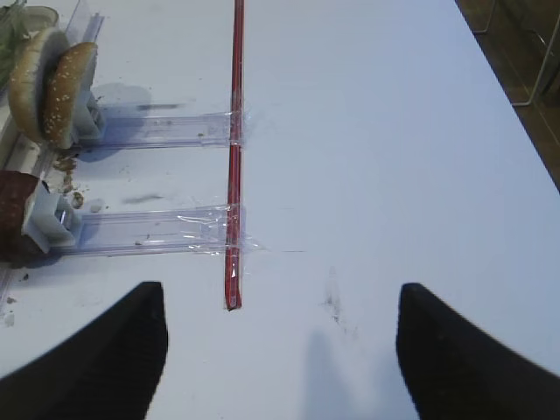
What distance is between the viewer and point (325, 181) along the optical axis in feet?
1.186

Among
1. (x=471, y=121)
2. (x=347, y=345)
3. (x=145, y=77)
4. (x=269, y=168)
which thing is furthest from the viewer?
(x=145, y=77)

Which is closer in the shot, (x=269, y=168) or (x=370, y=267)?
(x=370, y=267)

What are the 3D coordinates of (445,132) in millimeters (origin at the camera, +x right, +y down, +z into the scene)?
(150, -59, 394)

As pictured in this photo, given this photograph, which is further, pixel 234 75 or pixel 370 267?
pixel 234 75

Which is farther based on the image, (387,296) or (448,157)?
(448,157)

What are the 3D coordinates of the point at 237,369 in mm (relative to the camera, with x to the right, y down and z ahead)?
(-28, 110, 273)

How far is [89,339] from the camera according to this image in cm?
8.6

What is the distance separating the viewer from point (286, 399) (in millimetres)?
263

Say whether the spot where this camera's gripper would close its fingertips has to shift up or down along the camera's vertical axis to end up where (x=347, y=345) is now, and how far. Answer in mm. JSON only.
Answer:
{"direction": "down", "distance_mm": 64}

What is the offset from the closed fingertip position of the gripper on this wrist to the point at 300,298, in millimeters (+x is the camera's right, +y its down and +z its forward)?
(13, 39, 181)

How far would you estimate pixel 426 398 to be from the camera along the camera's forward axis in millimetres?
99

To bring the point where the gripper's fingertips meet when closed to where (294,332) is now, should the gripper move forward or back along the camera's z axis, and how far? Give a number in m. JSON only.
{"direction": "forward", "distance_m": 0.167}

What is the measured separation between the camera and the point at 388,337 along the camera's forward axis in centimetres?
28.5

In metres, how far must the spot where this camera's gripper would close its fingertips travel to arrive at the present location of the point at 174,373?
0.184

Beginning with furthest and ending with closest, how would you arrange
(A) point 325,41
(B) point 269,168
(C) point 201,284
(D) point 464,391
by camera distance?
(A) point 325,41, (B) point 269,168, (C) point 201,284, (D) point 464,391

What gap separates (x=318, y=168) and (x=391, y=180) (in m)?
0.063

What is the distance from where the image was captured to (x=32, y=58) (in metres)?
0.310

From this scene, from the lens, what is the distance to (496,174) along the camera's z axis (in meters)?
0.365

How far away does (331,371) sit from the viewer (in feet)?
0.893

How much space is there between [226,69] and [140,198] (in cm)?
17.6

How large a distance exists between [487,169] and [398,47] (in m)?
0.179

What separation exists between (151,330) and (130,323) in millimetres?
13

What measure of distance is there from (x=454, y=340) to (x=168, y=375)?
0.230 metres

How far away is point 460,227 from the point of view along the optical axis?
334 millimetres

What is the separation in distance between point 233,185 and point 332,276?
0.114 meters

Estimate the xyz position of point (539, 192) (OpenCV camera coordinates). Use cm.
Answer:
(21.1, -0.4, 35.4)
